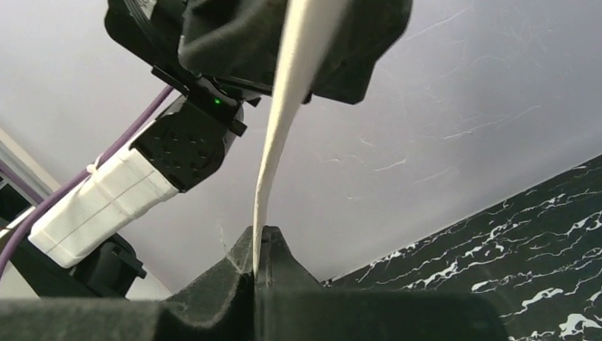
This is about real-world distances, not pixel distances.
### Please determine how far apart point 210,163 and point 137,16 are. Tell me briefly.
Roughly 11 cm in a straight line.

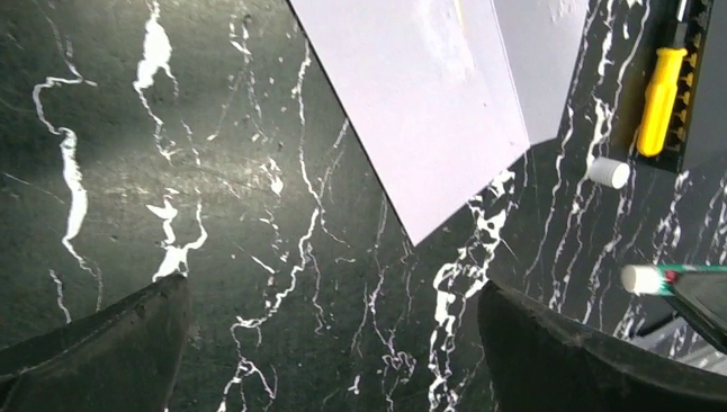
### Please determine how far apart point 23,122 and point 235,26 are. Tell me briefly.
Roughly 9 cm in a straight line.

